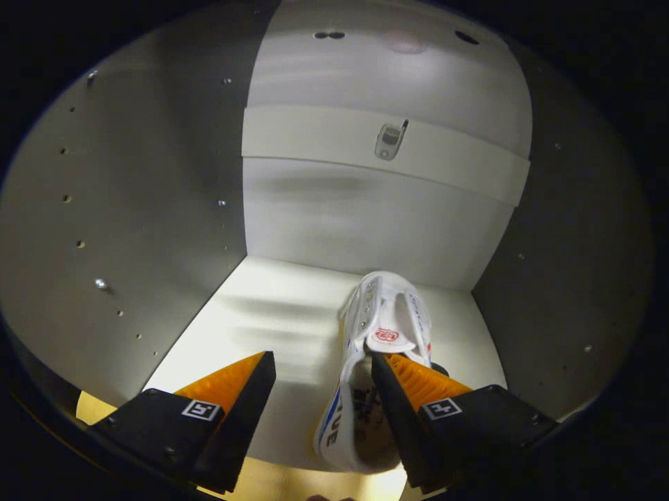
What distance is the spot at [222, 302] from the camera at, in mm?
209 mm.
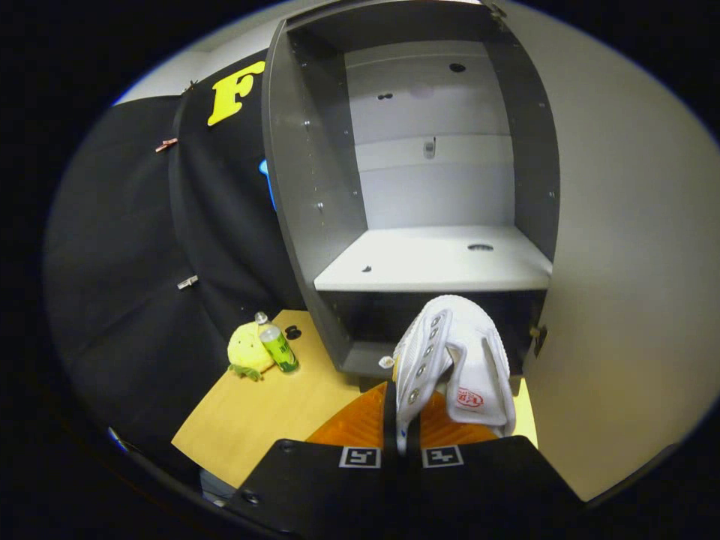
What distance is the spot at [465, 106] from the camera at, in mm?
381 mm.
